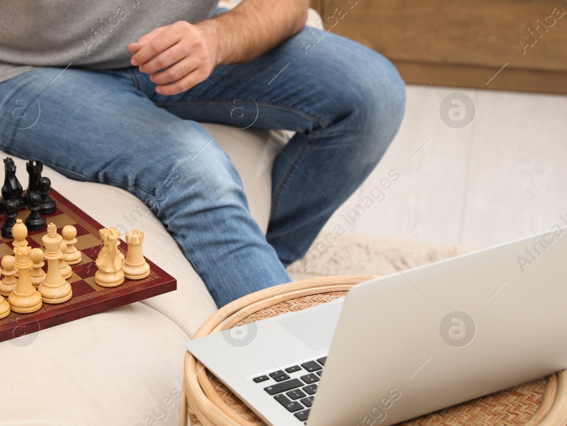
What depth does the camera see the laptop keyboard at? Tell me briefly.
The camera is 113 cm from the laptop keyboard.
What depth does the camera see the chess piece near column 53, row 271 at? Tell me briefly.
The camera is 130 cm from the chess piece near column 53, row 271.
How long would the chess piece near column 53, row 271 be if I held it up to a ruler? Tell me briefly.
Around 8 cm, longest side.
